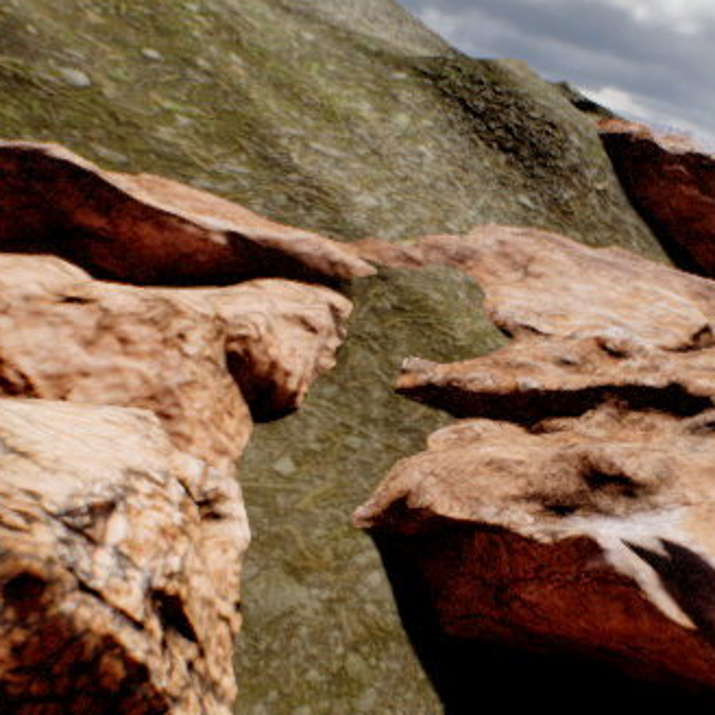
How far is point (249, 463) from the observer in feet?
75.8

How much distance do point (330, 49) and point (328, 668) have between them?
48934 millimetres

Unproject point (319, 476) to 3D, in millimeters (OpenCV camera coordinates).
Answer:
(-1139, 3988, 23515)

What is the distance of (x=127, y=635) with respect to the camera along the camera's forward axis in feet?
45.2

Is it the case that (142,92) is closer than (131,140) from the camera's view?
No

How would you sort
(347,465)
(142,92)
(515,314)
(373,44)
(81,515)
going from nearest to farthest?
(81,515) < (347,465) < (515,314) < (142,92) < (373,44)

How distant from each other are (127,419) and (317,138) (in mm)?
26066

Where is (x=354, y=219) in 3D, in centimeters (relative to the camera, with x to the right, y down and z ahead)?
(10, -672, 3581)

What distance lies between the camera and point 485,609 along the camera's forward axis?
1947 centimetres

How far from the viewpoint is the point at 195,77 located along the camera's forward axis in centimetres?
4121

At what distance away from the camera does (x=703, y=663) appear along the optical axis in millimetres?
16833

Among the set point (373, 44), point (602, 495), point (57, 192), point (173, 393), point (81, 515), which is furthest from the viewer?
point (373, 44)

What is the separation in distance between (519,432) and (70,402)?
1516cm

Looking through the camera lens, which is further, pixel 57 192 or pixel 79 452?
pixel 57 192

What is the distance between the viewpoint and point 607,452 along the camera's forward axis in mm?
20843

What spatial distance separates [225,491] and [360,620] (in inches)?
219

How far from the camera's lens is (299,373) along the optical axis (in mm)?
25825

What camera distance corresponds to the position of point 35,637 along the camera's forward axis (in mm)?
12766

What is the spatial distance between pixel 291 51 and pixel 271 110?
12617 millimetres

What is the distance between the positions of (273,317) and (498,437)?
9.43m

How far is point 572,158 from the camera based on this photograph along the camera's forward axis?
52892 mm

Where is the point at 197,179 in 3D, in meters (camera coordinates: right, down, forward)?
(-6.79, -7.78, 33.98)

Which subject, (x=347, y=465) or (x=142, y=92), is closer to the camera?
(x=347, y=465)
